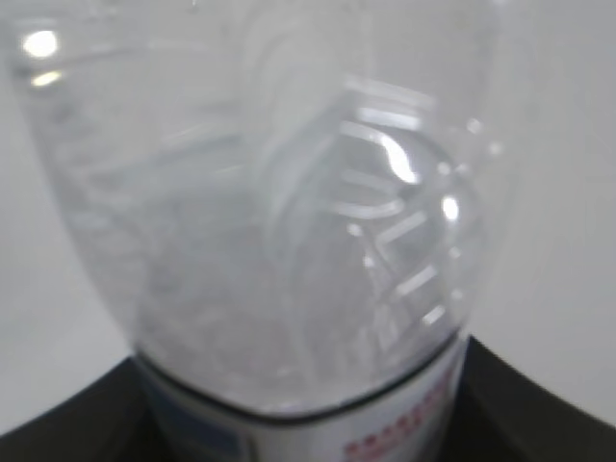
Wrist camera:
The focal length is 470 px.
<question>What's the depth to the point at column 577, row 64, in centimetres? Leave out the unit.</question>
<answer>34.9</answer>
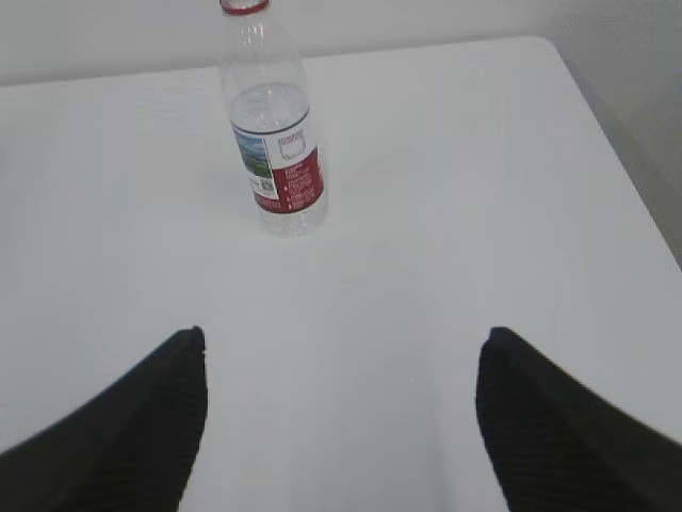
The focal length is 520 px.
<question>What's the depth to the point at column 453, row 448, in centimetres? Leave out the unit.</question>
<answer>34.8</answer>
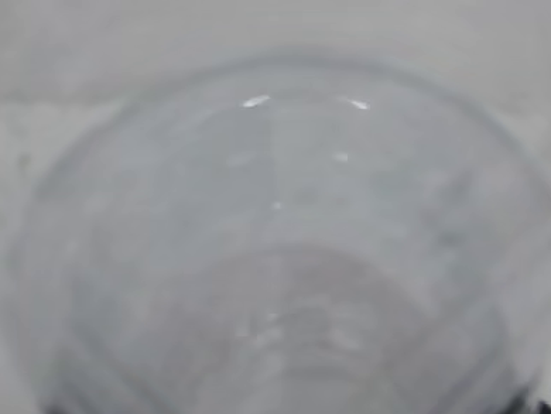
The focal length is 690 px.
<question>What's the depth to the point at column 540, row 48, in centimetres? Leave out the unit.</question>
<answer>38.5</answer>
